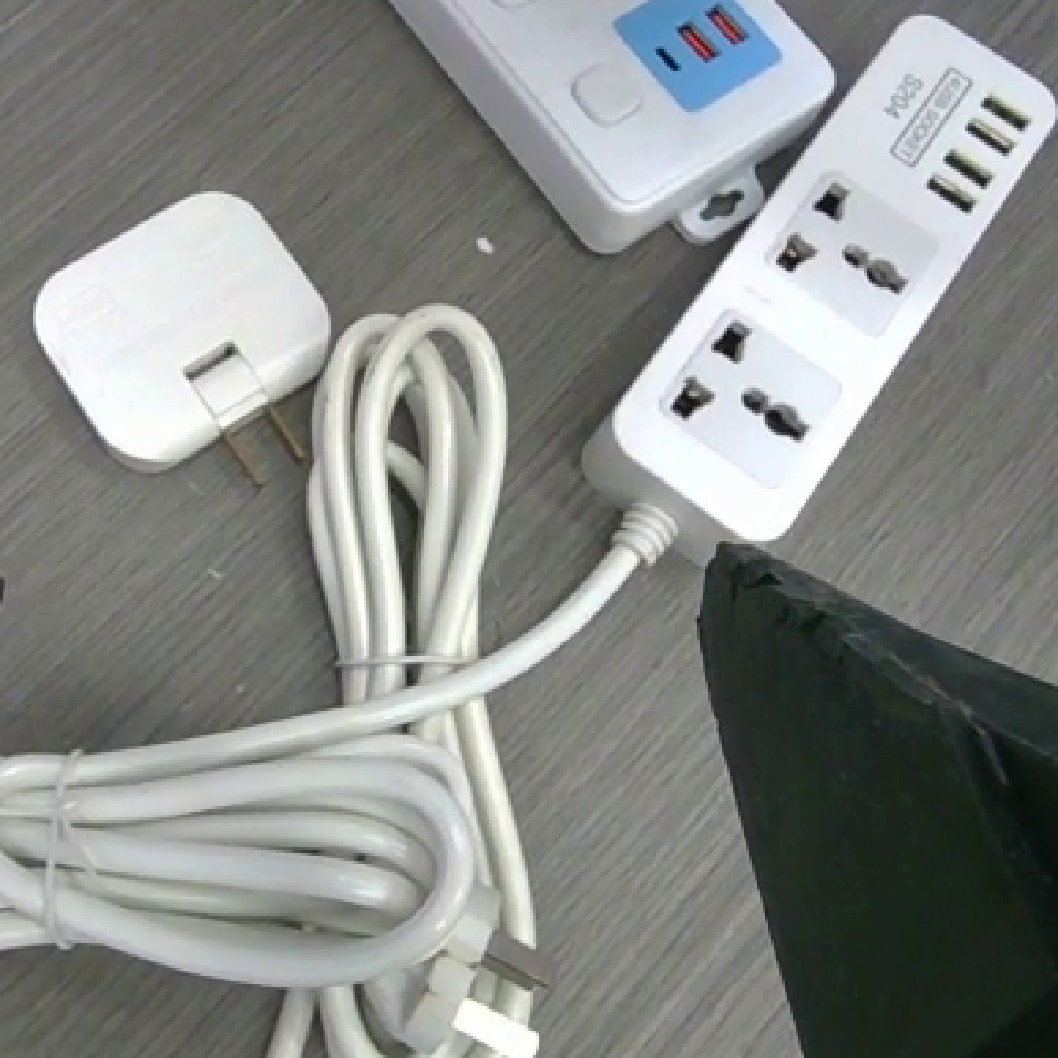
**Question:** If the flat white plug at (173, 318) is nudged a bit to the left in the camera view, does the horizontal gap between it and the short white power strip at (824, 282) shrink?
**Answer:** No

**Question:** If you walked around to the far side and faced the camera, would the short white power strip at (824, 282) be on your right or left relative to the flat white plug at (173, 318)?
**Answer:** Left

